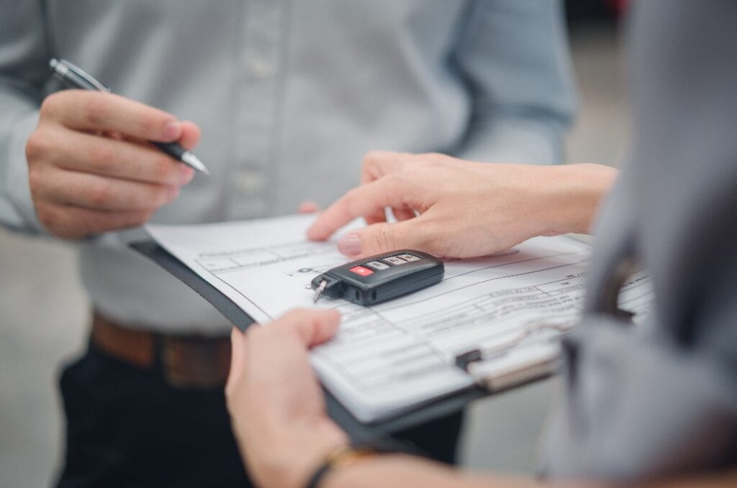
Input: If I'm looking through this camera, how far away is the clipboard at (330, 402), in mm? Answer in JSON.
Output: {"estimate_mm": 399}
Input: ok so the paper document at (401, 326) and the pen at (94, 85), which one is further away from the camera in this shot
Answer in JSON.
Output: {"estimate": "pen"}
Input: How far is the clipboard at (330, 402) away from the metal clipboard clip at (516, 358), in mm? Answer in JSON.
Output: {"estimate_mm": 99}
